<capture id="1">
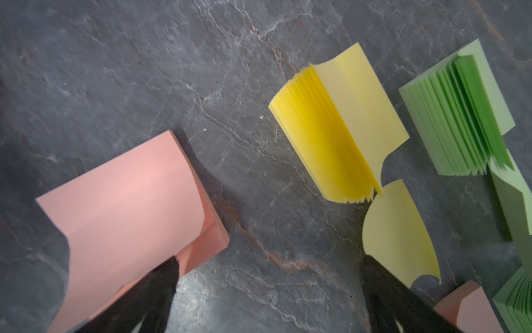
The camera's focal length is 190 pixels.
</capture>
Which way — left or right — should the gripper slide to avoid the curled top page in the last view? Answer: left
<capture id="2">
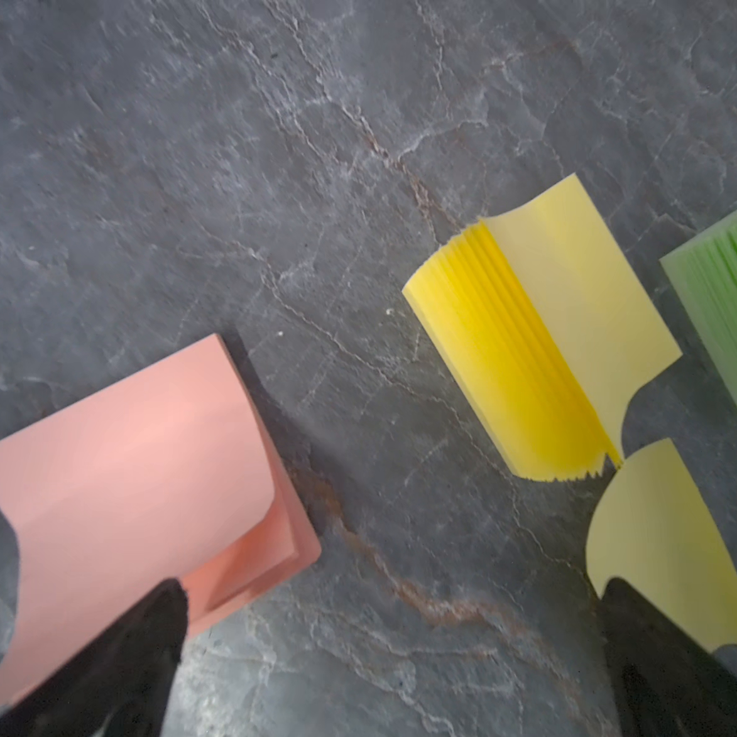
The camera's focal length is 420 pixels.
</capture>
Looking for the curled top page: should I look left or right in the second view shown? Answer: right
